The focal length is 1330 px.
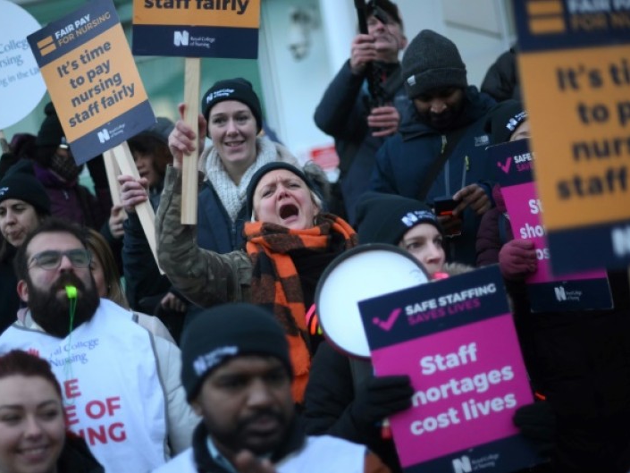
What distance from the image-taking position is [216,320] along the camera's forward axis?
3755mm

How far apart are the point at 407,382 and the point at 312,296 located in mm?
1597

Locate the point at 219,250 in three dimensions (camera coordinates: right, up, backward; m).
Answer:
(-0.46, -0.07, -6.38)

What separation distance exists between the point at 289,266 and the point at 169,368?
2.46 feet

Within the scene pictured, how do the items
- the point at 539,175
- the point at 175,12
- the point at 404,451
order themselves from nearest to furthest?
1. the point at 539,175
2. the point at 404,451
3. the point at 175,12

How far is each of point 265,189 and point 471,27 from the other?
4.39 m

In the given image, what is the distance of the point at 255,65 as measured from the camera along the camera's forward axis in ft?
36.7

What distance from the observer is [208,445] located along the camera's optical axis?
3.70m

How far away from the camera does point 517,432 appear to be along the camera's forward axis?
410 centimetres

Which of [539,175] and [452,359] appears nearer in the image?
[539,175]

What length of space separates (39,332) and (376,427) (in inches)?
62.7

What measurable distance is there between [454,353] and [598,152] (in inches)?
39.5

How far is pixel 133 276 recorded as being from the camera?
6428 mm

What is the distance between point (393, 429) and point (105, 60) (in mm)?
3028

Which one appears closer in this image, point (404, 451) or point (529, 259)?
point (404, 451)

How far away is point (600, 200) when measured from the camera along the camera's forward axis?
130 inches

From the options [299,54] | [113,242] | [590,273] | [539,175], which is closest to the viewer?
[539,175]

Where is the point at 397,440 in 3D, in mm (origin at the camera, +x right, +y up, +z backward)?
(250, -619, -4050)

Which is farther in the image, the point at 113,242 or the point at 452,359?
the point at 113,242

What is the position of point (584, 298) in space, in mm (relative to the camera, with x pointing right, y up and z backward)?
(1017, -232, -5035)

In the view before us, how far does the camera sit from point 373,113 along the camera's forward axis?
696 cm

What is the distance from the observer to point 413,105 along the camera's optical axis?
21.3ft

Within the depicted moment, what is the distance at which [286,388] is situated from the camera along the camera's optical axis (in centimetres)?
365
